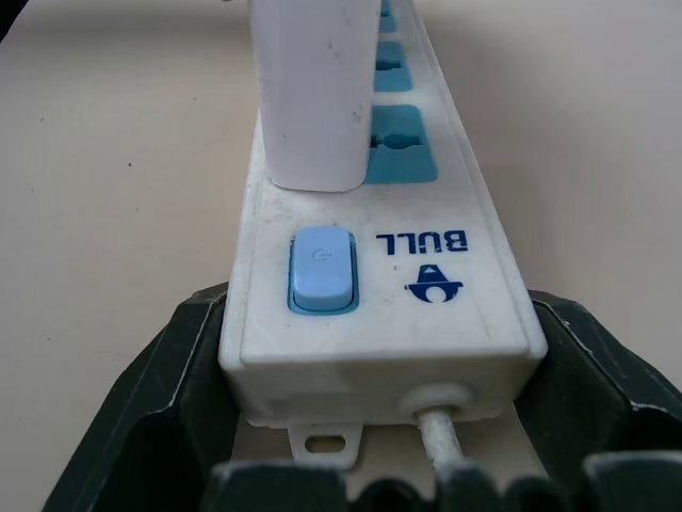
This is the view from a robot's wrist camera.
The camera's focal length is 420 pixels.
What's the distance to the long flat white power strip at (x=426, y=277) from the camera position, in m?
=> about 0.078 m
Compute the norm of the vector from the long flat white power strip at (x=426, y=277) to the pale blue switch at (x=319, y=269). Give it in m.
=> about 0.020 m
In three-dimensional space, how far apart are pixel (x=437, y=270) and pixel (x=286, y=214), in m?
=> about 0.033 m
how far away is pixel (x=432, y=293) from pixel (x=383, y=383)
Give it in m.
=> about 0.018 m
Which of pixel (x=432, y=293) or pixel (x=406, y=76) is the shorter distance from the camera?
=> pixel (x=432, y=293)
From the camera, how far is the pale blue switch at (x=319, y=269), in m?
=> about 0.075 m
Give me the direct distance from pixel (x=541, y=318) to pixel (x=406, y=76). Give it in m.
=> about 0.086 m
